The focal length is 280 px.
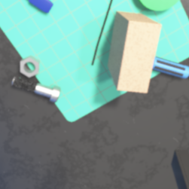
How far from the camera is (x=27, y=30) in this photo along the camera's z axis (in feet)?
1.25

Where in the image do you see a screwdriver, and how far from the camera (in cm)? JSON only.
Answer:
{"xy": [180, 70], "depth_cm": 40.0}

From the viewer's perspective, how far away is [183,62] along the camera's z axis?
416mm

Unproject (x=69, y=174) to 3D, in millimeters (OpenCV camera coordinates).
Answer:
(-43, 137, 482)

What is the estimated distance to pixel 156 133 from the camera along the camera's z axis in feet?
1.51

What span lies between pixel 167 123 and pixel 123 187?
0.469ft

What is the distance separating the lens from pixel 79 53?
1.308 ft

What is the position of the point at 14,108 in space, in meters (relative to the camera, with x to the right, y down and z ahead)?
(-0.124, 0.022, 0.426)

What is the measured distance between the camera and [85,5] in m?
0.37

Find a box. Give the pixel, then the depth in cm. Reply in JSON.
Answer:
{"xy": [132, 50], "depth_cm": 30.3}

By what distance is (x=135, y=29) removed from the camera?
0.29 meters

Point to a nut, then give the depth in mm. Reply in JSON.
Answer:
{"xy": [25, 70], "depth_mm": 394}

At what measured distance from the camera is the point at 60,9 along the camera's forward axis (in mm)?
373

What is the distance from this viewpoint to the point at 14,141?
17.68 inches

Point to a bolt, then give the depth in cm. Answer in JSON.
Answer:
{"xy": [38, 88], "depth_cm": 39.5}
